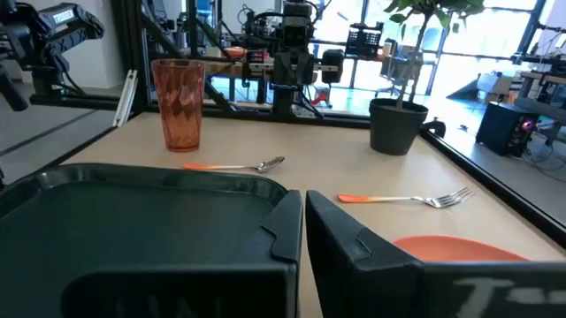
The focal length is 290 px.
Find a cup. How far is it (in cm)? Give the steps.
Location: (178, 73)
Edges: (159, 105), (202, 105)
Size in the image = 202 − 159 = 43 px
True size ≈ 7.2 cm
Depth = focal length × true size / size in the image = 290 × 7.2 / 43 = 48.6 cm
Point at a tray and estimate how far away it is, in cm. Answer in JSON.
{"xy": [112, 228], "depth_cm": 33.5}
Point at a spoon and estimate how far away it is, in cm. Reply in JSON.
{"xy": [263, 167], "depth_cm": 50.1}
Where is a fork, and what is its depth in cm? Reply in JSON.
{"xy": [440, 202], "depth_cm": 44.4}
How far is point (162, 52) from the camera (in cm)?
72.6
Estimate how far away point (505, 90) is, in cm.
446.4
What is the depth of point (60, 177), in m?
0.414
